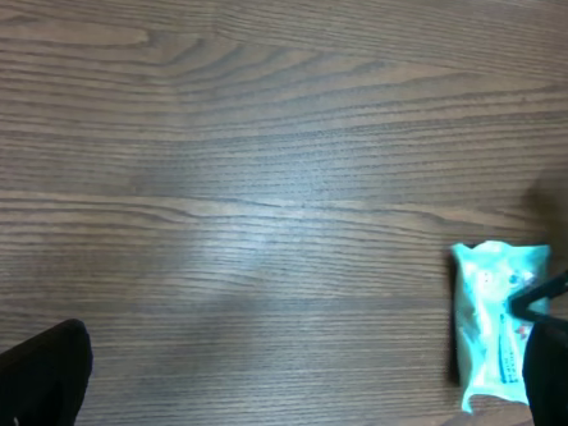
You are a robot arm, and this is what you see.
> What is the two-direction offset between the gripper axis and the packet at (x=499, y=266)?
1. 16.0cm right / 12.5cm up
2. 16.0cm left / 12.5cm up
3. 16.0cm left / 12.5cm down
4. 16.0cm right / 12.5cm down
4
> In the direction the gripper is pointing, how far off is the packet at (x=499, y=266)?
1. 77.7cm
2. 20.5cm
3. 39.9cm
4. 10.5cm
2
